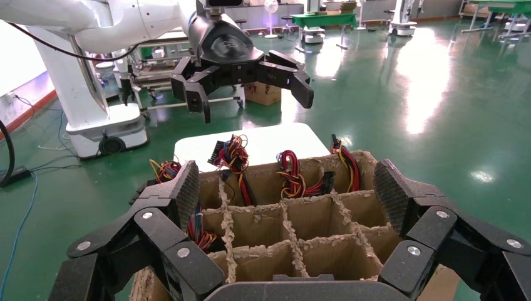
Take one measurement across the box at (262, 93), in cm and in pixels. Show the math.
Real size ≈ 46.5 cm
Edges: (245, 89), (280, 98)
Size in the image = √((280 − 245)² + (98 − 89)²) = 36 px
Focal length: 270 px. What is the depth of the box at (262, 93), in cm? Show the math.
Distance = focal length × real size / size in the image = 270 × 46.5 / 36 = 348.8 cm
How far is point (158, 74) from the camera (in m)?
3.060
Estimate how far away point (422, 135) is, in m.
2.753
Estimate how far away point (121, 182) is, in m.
2.248
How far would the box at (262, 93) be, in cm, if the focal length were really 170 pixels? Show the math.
Distance = focal length × real size / size in the image = 170 × 46.5 / 36 = 219.6 cm
